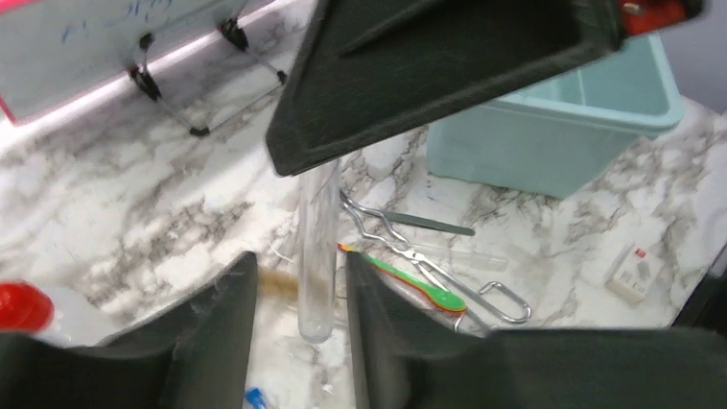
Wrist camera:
Suppose the bottle @ (x=50, y=313) leans over sideways onto the blue cap @ (x=253, y=397). Which side of the bottle @ (x=50, y=313) should be propped, left or right, camera's view?
right
Say someone nudges the bottle @ (x=50, y=313) straight away from the middle of the picture. Would it slide right or left?
left
If a printer prints this photo starting from its bottom edge, which of the blue cap @ (x=253, y=397) or the bottle @ (x=50, y=313) gets printed first?
the blue cap
If this picture were rotated 90 degrees clockwise, which of the blue cap @ (x=253, y=397) or the bottle @ (x=50, y=313) would be further left?
the blue cap
